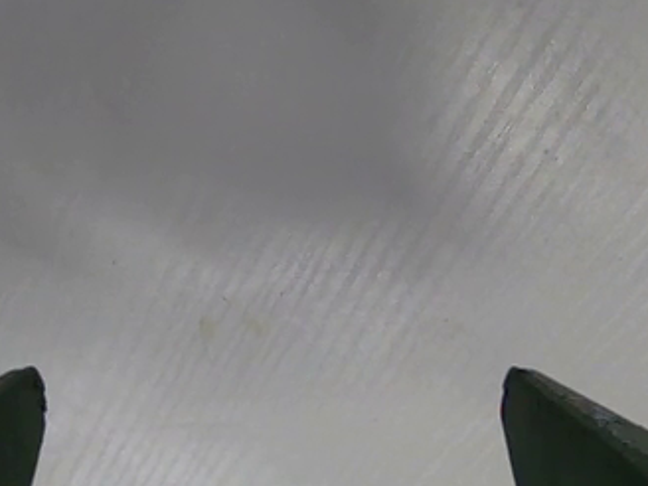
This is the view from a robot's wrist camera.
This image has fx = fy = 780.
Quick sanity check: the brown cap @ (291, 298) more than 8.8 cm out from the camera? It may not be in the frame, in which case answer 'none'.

none

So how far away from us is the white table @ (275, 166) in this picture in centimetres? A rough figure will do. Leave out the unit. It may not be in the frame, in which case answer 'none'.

17

